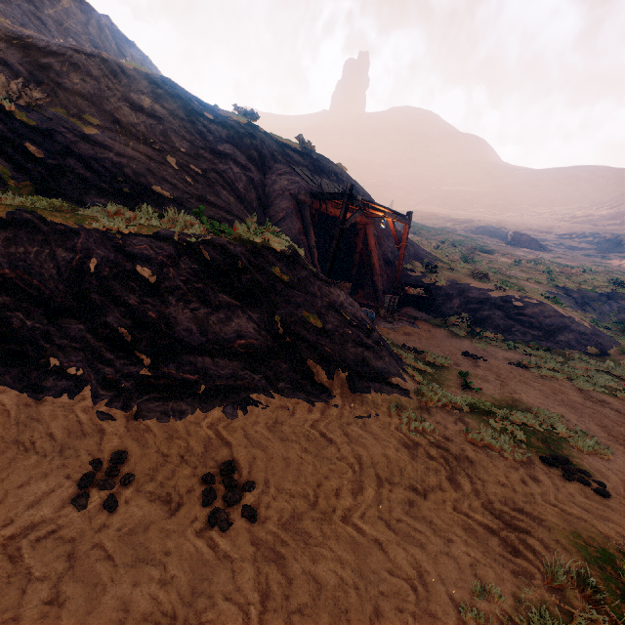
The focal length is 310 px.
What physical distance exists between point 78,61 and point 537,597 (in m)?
16.3

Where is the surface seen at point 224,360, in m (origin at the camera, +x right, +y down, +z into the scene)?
(-1.41, 0.77, 4.97)

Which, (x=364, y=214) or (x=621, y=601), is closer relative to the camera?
(x=621, y=601)

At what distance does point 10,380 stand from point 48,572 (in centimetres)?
228

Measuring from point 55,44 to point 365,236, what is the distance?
14165 millimetres

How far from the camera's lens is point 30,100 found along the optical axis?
7562mm

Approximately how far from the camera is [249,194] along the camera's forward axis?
39.0 ft

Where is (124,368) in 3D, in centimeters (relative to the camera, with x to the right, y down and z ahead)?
(-253, 76, 420)

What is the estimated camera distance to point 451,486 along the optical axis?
158 inches

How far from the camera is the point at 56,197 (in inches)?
248

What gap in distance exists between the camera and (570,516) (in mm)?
3859

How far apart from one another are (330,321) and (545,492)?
13.8ft

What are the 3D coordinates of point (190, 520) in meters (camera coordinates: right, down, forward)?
(-1.13, 1.94, 2.90)

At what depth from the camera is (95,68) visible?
10.4 m

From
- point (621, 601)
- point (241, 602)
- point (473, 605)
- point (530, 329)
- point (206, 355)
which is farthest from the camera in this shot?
point (530, 329)

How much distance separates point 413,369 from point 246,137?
11462 mm

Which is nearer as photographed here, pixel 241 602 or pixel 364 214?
pixel 241 602

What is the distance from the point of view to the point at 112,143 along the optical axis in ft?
28.5

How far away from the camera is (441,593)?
2.64 meters

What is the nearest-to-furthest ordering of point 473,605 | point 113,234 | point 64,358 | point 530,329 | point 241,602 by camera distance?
point 241,602, point 473,605, point 64,358, point 113,234, point 530,329

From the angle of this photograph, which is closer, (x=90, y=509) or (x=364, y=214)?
(x=90, y=509)

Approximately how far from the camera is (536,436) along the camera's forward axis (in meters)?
5.77

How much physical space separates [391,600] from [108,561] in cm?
226
